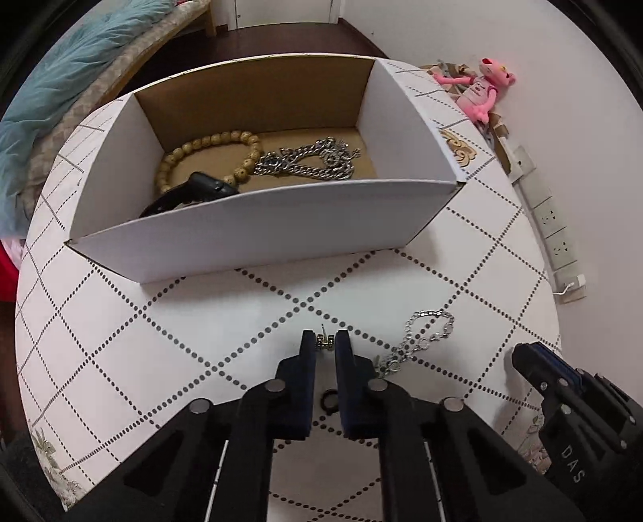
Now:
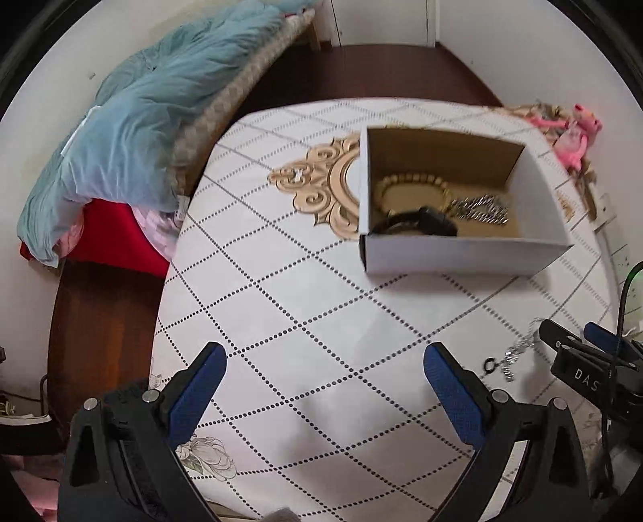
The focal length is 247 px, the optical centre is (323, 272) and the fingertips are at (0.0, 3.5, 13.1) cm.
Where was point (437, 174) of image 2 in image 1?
[246, 128]
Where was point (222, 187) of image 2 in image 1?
[48, 204]
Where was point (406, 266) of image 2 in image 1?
[169, 265]
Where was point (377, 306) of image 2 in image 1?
[151, 328]
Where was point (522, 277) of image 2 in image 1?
[382, 252]
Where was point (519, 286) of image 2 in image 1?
[378, 267]
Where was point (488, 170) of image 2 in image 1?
[323, 105]
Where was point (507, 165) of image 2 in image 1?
[352, 92]
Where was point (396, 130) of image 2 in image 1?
[171, 81]
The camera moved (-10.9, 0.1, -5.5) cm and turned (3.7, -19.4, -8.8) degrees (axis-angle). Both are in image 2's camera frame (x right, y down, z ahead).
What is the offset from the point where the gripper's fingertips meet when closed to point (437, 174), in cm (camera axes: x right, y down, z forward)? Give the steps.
Match in image 1: (246, 128)
Lens distortion: too large to triangulate
Estimated depth ~ 23.2 cm
Right of the camera ~ 12.4 cm
Down from the camera ~ -10.6 cm
From the fingertips = (right, down, depth) - fingertips = (12.4, -10.6, 23.2) - (0.0, 3.5, 13.1) = (12.4, -14.1, 10.1) cm
Between the fingers? no
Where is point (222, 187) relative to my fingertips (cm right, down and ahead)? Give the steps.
Match in image 1: (48, 204)
Lens distortion: too large to triangulate
Estimated depth ~ 29.4 cm
Right of the camera ~ -13.5 cm
Down from the camera ~ -11.3 cm
From the fingertips = (right, down, depth) - fingertips = (-13.5, -11.3, 29.4) - (0.0, 3.5, 13.1) = (-13.5, -14.8, 16.3) cm
Between the fingers? no
